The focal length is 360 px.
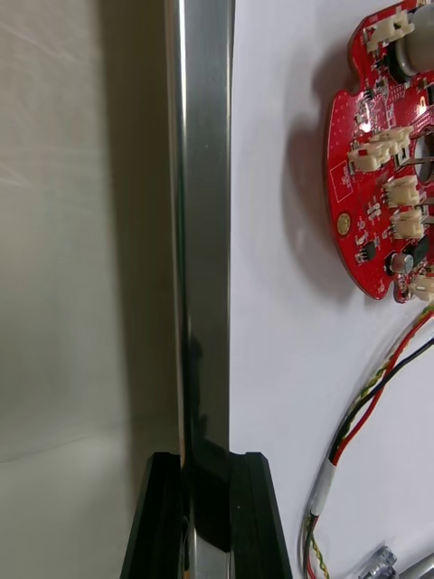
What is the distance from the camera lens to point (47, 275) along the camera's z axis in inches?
3.32

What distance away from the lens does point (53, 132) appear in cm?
7.7

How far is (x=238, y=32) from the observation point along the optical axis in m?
0.09

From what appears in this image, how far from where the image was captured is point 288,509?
0.514 feet

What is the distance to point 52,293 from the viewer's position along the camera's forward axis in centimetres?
8.6

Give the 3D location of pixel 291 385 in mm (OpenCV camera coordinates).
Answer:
(32, 37, 137)

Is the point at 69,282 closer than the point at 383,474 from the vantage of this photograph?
Yes

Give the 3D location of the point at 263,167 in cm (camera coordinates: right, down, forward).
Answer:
(1.6, -3.6, 10.7)

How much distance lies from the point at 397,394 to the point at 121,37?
0.590 feet

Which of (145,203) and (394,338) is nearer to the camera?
(145,203)

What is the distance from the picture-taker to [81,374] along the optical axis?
94 millimetres

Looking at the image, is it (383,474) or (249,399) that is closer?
(249,399)

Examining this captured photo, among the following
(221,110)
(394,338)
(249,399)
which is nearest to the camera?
(221,110)

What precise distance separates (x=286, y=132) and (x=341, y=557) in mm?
212

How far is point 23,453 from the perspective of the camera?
0.304ft

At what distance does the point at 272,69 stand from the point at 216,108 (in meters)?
0.04

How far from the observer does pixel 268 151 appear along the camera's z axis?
0.11m

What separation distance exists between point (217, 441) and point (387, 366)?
0.359 feet

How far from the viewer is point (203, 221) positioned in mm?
75

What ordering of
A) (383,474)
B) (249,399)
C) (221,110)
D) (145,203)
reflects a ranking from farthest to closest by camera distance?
(383,474), (249,399), (145,203), (221,110)

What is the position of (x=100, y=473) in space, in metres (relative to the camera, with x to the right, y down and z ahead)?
(-0.032, 0.055, 0.105)

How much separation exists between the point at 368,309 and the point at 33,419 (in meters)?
0.13
